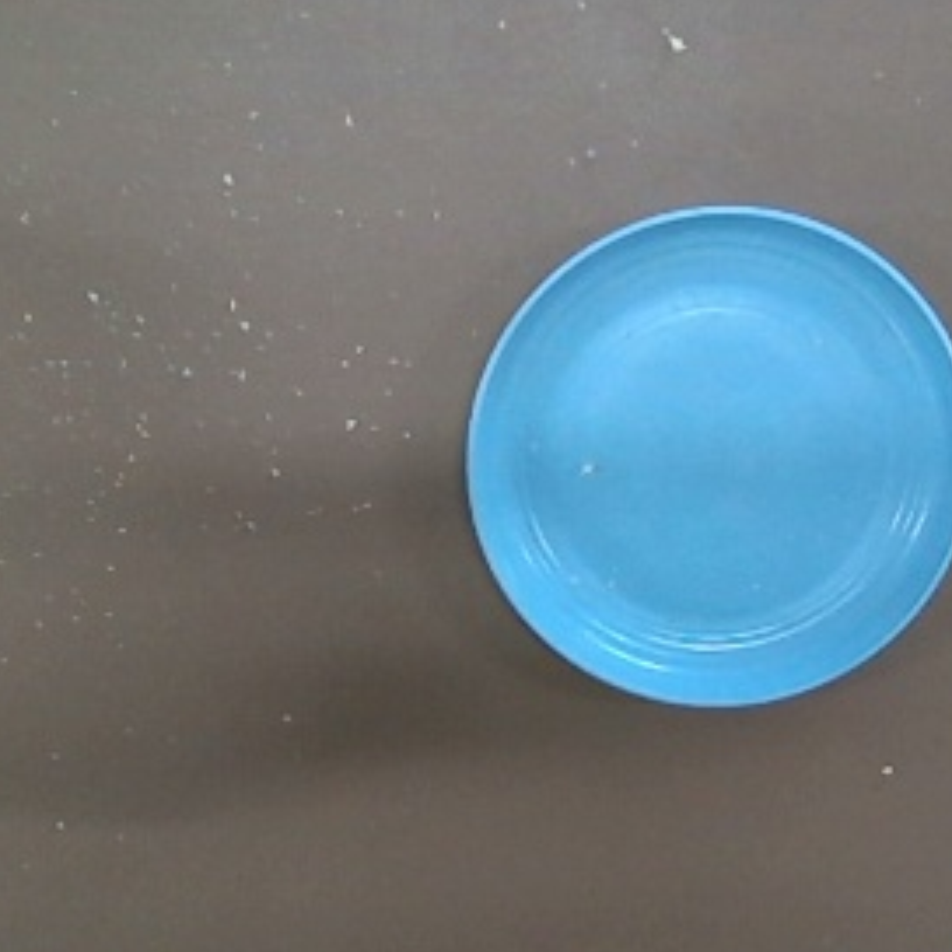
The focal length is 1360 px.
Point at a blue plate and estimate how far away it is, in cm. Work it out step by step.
Pixel: (722, 425)
Endpoints: (721, 208), (721, 705)
Span in the image = 705 - 208 = 497 px
True span ~ 19.7 cm
Distance from the camera = focal length * true span / span in the image = 1360 * 19.7 / 497 = 53.9 cm
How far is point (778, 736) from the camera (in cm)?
57.6
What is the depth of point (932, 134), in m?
0.526
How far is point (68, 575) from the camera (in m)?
0.550
